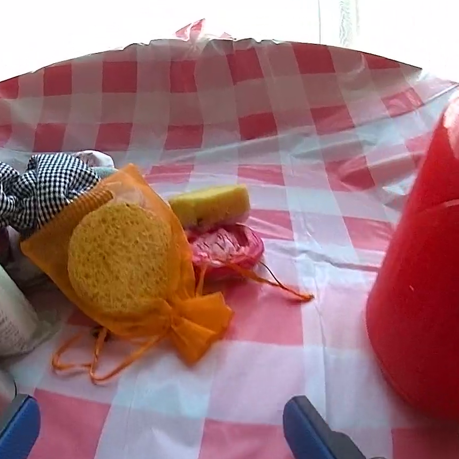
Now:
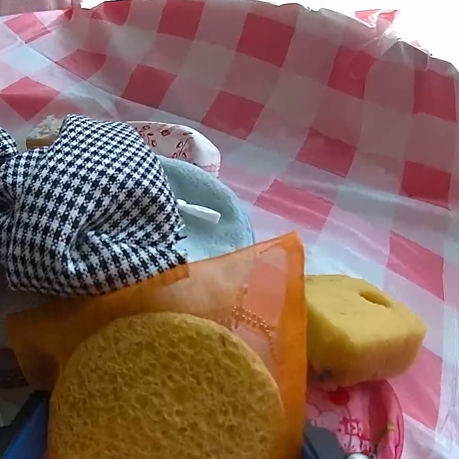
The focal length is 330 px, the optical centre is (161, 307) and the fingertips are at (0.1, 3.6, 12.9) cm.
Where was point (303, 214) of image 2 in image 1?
[176, 176]
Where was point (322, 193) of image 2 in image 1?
[186, 161]
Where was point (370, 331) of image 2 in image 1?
[210, 195]
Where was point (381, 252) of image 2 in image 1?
[232, 177]
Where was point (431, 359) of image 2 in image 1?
[281, 213]
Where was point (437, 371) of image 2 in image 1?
[287, 217]
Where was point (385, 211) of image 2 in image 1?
[232, 154]
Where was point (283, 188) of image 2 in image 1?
[160, 168]
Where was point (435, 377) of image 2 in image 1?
[286, 220]
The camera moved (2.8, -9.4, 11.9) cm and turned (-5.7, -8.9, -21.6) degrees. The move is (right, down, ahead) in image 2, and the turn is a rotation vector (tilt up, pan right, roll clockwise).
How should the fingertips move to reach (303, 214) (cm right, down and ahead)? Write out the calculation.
Same point in image 1: (176, 176)
Lens distortion: noticeable, but triangulation still works here
Corrected for the turn = (176, 176) rotated by (5.7, 8.9, 21.6) degrees = (287, 158)
Shift in y = 158 − 214 = -56 px
Pixels from centre = 158 − 307 = -149 px
Depth = (focal length × move down − pixels from centre × move ahead) ÷ shift = (330 × (-9.4) − (-149) × 11.9) ÷ (-56) = (-3102 − (-1773.1)) ÷ (-56) = -1328.9 ÷ (-56) = 23.7 cm
Right of the camera ≈ 11.3 cm
Down from the camera ≈ -7.4 cm
Offset = (right, down, depth) − fingertips = (11.3, -7.4, 23.7) − (0.1, 3.6, 12.9) = (11.2, -11.0, 10.8) cm
Between the fingers? no
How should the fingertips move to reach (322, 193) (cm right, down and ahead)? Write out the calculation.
Same point in image 1: (186, 161)
Lens distortion: noticeable, but triangulation still works here
Corrected for the turn = (186, 161) rotated by (5.7, 8.9, 21.6) degrees = (304, 146)
Shift in y = 146 − 193 = -47 px
Pixels from centre = 146 − 307 = -161 px
Depth = (focal length × move down − pixels from centre × move ahead) ÷ shift = (330 × (-9.4) − (-161) × 11.9) ÷ (-47) = (-3102 − (-1915.9)) ÷ (-47) = -1186.1 ÷ (-47) = 25.2 cm
Right of the camera ≈ 14.1 cm
Down from the camera ≈ -9.9 cm
Offset = (right, down, depth) − fingertips = (14.1, -9.9, 25.2) − (0.1, 3.6, 12.9) = (14.0, -13.5, 12.3) cm
Between the fingers? no
